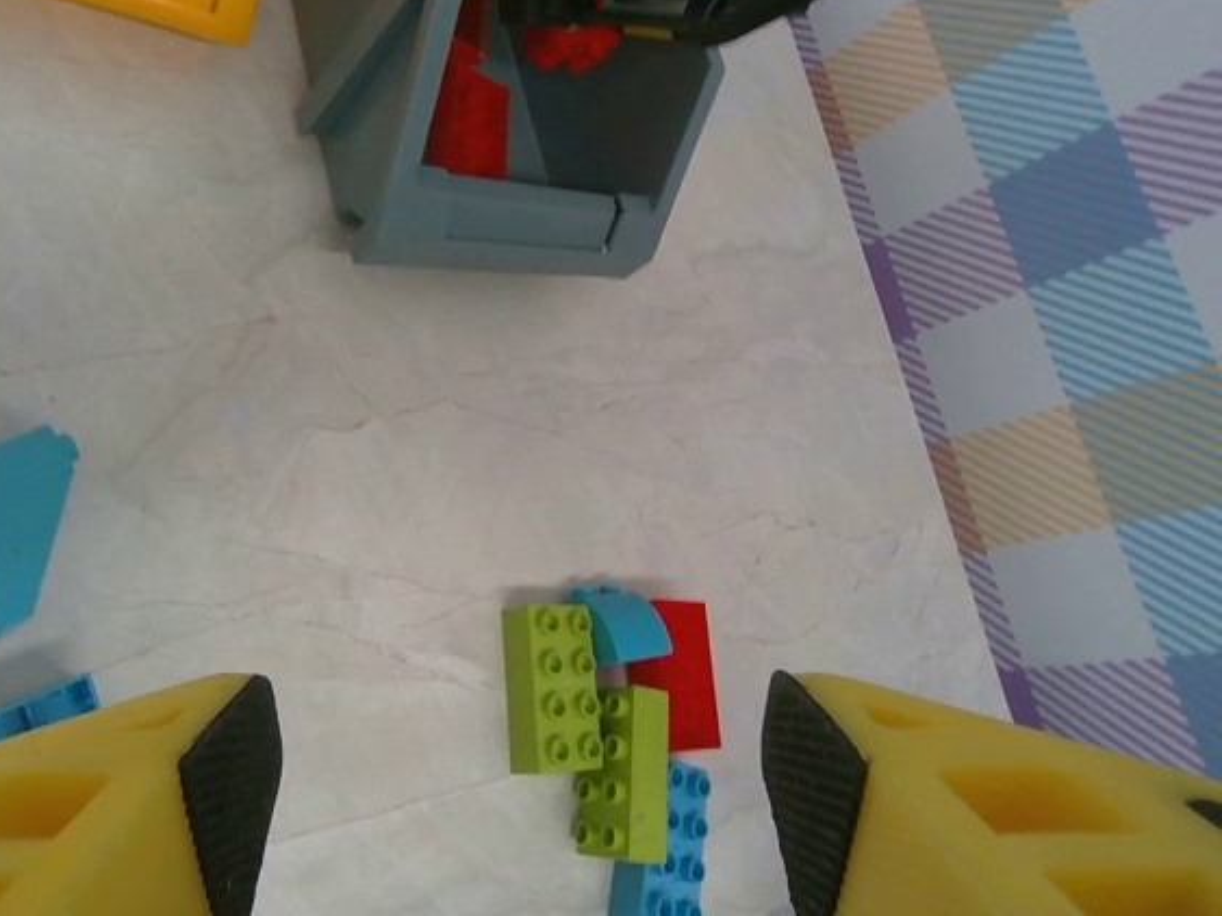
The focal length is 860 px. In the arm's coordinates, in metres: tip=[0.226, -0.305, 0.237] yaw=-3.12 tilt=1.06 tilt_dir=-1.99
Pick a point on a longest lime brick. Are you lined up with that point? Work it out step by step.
Longest lime brick: pixel (550, 656)
Spot straight below the gripper: (70, 776)
Error right in the image ≈ 0.159 m
Error up in the image ≈ 0.046 m
Image right, in the arm's axes = (cos(yaw), sin(yaw)) = (cos(-3.12), sin(-3.12)) = (-1.000, -0.022)
Image up, in the arm's axes = (-sin(yaw), cos(yaw)) = (0.022, -1.000)
Move = error right · image right + error up · image up = 0.159 · (-1.000, -0.022) + 0.046 · (0.022, -1.000) = (-0.158, -0.049) m
Goal = tip + move = (0.226, -0.305) + (-0.158, -0.049) = (0.068, -0.354) m
Distance to move = √((-0.158)² + (-0.049)²) = 0.165 m
Lined up (within 0.02 m)? 0.165 ≥ 0.02, so no
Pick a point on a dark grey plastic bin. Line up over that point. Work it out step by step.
Dark grey plastic bin: pixel (602, 144)
Spot straight below the gripper: (70, 776)
Error right in the image ≈ 0.172 m
Error up in the image ≈ 0.288 m
Image right, in the arm's axes = (cos(yaw), sin(yaw)) = (cos(-3.12), sin(-3.12)) = (-1.000, -0.022)
Image up, in the arm's axes = (-sin(yaw), cos(yaw)) = (0.022, -1.000)
Move = error right · image right + error up · image up = 0.172 · (-1.000, -0.022) + 0.288 · (0.022, -1.000) = (-0.166, -0.292) m
Goal = tip + move = (0.226, -0.305) + (-0.166, -0.292) = (0.060, -0.597) m
Distance to move = √((-0.166)² + (-0.292)²) = 0.336 m
Lined up before moving (within 0.02 m)? 0.336 ≥ 0.02, so no
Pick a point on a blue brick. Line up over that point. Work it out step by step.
Blue brick: pixel (637, 884)
Spot straight below the gripper: (70, 776)
Error right in the image ≈ 0.209 m
Error up in the image ≈ -0.036 m
Image right, in the arm's axes = (cos(yaw), sin(yaw)) = (cos(-3.12), sin(-3.12)) = (-1.000, -0.022)
Image up, in the arm's axes = (-sin(yaw), cos(yaw)) = (0.022, -1.000)
Move = error right · image right + error up · image up = 0.209 · (-1.000, -0.022) + (-0.036) · (0.022, -1.000) = (-0.210, 0.031) m
Goal = tip + move = (0.226, -0.305) + (-0.210, 0.031) = (0.016, -0.274) m
Distance to move = √((-0.210)² + 0.031²) = 0.212 m
Lined up before moving (within 0.02 m)? 0.212 ≥ 0.02, so no
